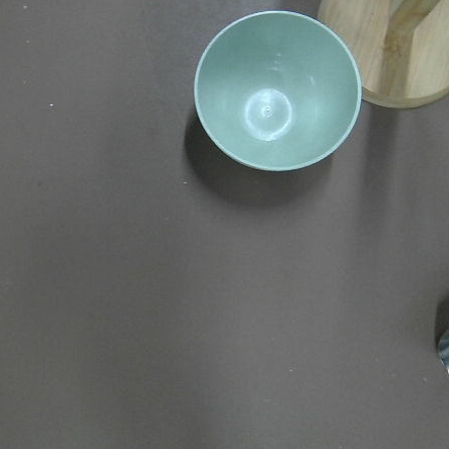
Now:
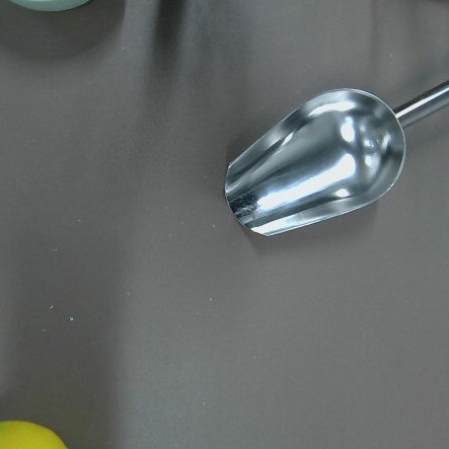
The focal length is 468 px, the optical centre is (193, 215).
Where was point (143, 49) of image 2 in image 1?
[350, 199]
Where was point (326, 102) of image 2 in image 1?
out of view
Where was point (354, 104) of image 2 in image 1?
out of view
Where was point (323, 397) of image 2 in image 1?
out of view
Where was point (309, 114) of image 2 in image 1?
out of view
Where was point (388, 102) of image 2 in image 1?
out of view
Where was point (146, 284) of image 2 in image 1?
[357, 440]
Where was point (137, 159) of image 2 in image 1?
[346, 311]
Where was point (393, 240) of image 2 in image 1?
out of view
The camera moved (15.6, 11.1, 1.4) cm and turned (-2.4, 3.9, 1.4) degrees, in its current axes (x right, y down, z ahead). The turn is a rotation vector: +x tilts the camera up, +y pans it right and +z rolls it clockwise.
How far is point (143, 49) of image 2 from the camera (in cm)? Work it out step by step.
Same point in image 1: (350, 199)
Lens distortion: small
With the camera's turn undone = (350, 199) rotated by (2.4, -3.9, -1.4) degrees = (315, 176)
Parallax in x = 315 − 143 = 172 px
Pixels from centre = 315 − 193 = 122 px
Depth = (focal length × move right − pixels from centre × move ahead) / parallax = (468 × 15.6 − 122 × 1.4) / 172 = (7300.8 − 170.8) / 172 = 7130 / 172 = 41.5 cm
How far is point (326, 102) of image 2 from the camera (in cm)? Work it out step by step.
Same point in image 1: out of view, so can't triangulate
Depth ≈ 38.2 cm
